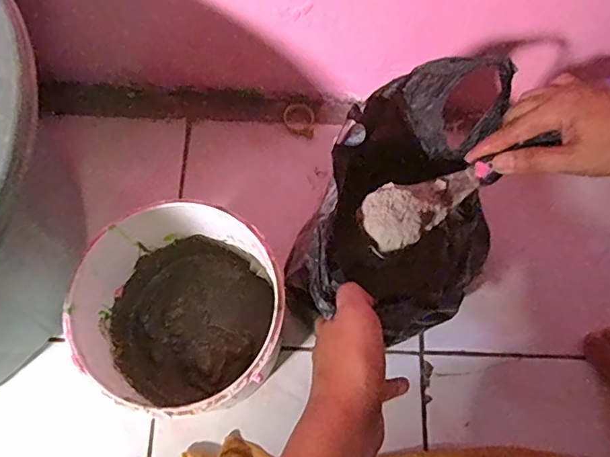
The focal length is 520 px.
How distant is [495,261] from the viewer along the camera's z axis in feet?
2.081

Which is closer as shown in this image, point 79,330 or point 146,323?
point 79,330

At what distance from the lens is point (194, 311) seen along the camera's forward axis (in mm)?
585

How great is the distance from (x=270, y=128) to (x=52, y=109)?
0.292 metres

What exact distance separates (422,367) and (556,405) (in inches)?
6.02

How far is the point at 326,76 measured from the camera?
2.159 feet

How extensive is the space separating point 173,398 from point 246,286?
14.2 cm

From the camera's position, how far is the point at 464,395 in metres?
0.591

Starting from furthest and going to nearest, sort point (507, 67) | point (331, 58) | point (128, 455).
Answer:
point (331, 58) → point (128, 455) → point (507, 67)

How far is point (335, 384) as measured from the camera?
0.313m

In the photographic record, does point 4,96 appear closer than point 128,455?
Yes

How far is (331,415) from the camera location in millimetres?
299

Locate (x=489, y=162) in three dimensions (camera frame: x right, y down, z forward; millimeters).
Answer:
(158, -57, 442)

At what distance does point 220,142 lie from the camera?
685 millimetres

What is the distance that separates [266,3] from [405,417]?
47.7cm

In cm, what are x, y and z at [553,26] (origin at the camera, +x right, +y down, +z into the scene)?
(26.9, -21.9, 56.2)

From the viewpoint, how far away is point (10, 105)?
360mm

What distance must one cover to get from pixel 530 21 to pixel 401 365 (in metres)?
0.405

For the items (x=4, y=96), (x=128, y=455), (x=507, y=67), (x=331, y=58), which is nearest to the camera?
(x=4, y=96)

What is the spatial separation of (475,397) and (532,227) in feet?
0.721

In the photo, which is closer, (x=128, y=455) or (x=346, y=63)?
(x=128, y=455)

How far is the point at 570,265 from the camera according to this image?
64.0 centimetres

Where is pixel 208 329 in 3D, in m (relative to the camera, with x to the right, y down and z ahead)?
(-0.108, 0.114, 0.580)
